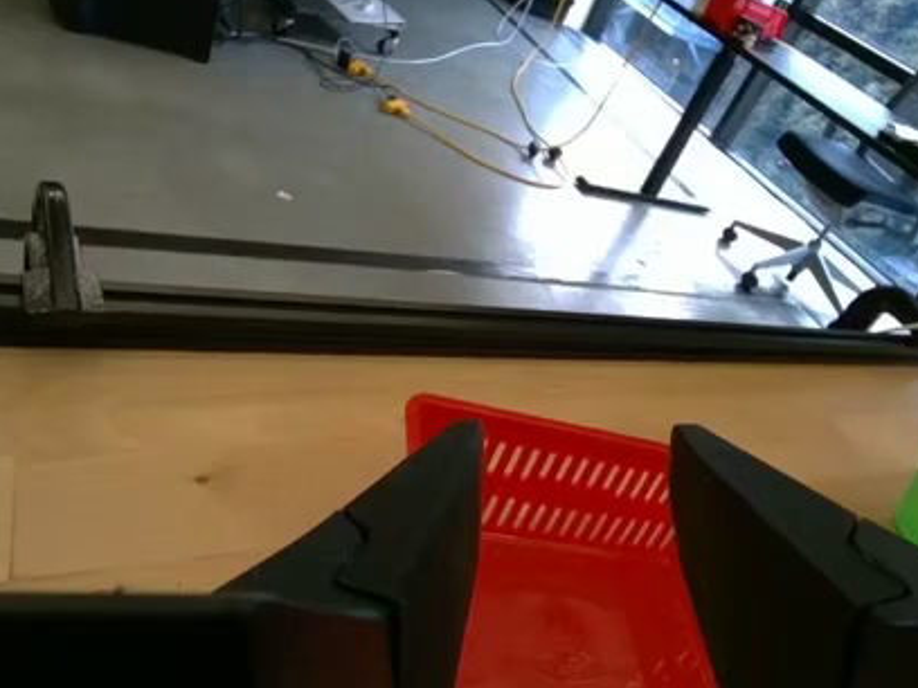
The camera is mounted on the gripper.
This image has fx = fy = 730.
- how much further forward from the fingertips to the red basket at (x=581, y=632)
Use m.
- For the fingertips to be even with the red basket at (x=581, y=632), the arm must advance 0.124 meters.
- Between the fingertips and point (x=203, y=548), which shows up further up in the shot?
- In the shot, the fingertips appear further up.
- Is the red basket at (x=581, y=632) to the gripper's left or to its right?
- In the photo, the red basket at (x=581, y=632) is found to the right of the gripper.
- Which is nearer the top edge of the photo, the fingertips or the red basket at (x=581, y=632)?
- The fingertips are nearer the top of the photo than the red basket at (x=581, y=632).
